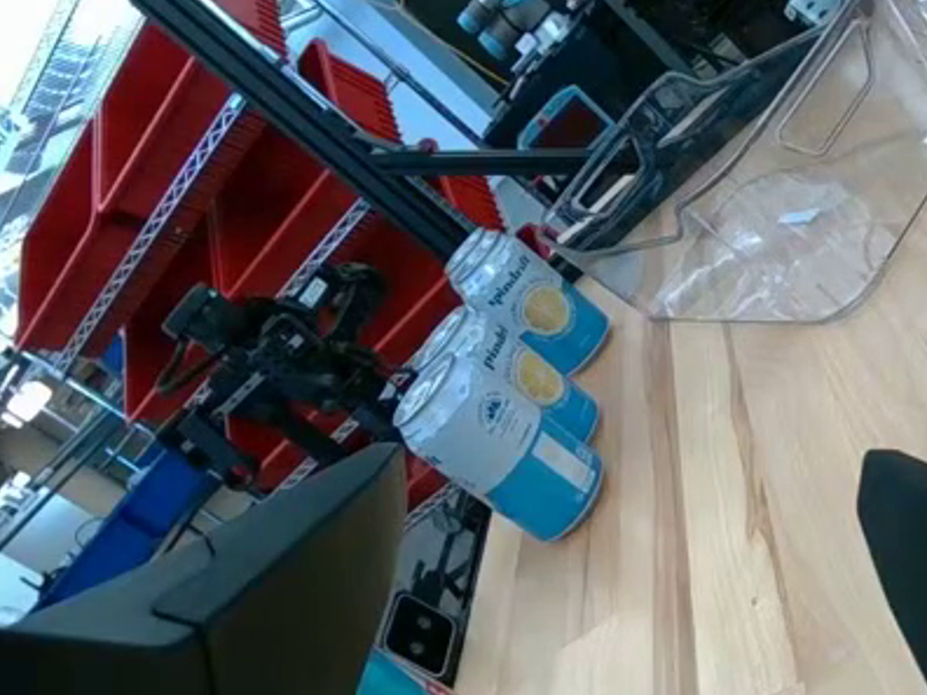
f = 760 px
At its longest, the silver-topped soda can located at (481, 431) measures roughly 5.0 inches.
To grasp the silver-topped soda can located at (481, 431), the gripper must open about 2.5 inches.
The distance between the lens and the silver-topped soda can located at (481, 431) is 16.8 inches.
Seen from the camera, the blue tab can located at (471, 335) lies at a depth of 19.1 inches.
